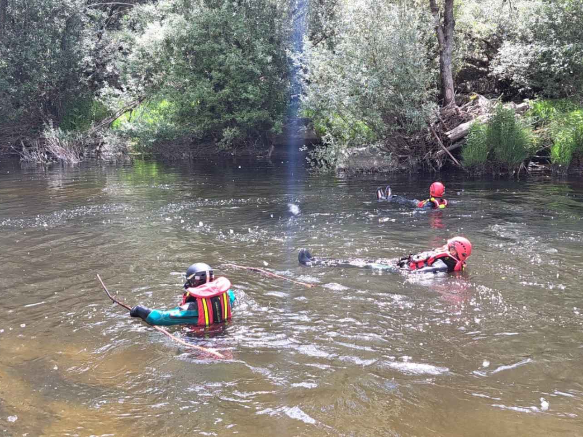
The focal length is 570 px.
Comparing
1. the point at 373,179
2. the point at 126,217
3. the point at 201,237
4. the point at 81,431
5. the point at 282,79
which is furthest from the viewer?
the point at 282,79

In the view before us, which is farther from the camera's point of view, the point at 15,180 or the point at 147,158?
the point at 147,158

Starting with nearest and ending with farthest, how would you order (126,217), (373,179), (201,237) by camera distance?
(201,237)
(126,217)
(373,179)

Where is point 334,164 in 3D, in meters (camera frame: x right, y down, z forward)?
(1.63, -2.08, 21.79)

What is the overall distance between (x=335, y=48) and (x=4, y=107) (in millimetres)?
21033

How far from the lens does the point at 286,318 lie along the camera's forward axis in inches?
276

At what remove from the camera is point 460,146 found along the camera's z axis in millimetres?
20098

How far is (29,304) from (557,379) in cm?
643

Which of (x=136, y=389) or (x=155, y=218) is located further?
(x=155, y=218)

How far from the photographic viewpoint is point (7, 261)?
381 inches

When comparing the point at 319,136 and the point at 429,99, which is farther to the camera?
the point at 319,136

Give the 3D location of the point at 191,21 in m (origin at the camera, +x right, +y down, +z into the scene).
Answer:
(-4.63, -9.06, 26.15)

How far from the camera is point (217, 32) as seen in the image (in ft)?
85.5

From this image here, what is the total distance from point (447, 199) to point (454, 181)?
3.72 meters

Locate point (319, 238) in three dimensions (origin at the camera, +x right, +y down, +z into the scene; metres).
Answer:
(0.56, 0.40, 11.19)

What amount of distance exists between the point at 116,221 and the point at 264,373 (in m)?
8.46

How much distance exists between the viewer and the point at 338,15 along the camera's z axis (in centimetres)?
2086

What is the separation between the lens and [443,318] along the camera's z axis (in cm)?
689

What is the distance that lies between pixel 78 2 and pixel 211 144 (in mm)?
10559

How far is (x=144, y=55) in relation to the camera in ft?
91.9

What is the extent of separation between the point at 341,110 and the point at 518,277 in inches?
477

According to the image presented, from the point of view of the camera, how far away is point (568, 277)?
327 inches

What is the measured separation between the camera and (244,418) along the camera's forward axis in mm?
4809
